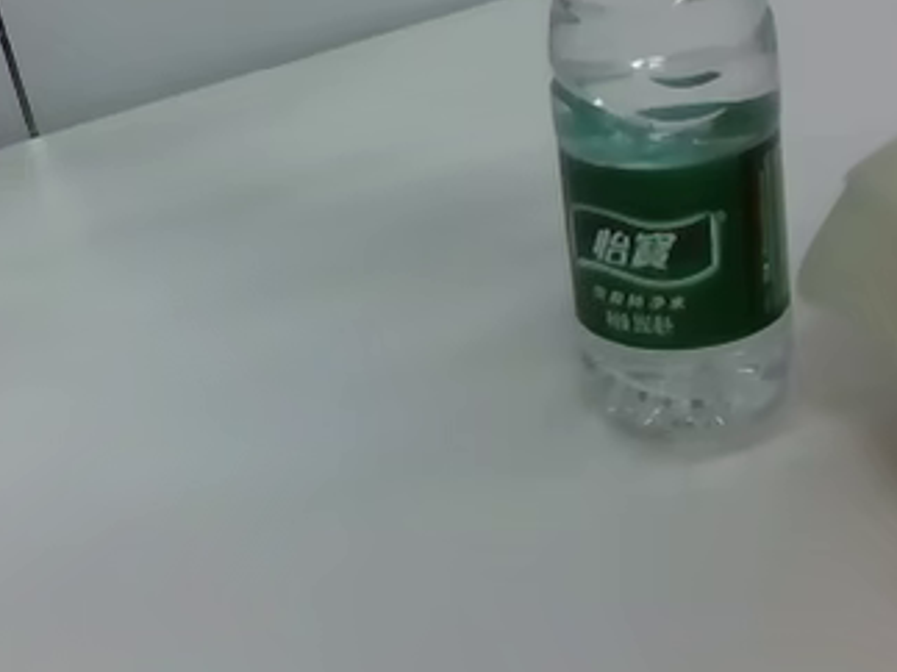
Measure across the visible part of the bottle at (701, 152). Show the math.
Actual size ≈ 5.7 cm
Endpoints: (562, 160), (778, 148)
Apparent size = √((778 - 562)² + (160 - 148)²) = 216 px
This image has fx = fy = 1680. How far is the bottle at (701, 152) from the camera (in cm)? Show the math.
Distance = focal length · actual size / apparent size = 1680 · 5.7 / 216 = 44.3 cm
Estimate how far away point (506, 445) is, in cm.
51.0
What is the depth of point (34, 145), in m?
0.87
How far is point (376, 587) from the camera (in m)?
0.46
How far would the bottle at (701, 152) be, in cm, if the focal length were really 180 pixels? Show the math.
Distance = focal length · actual size / apparent size = 180 · 5.7 / 216 = 4.8 cm
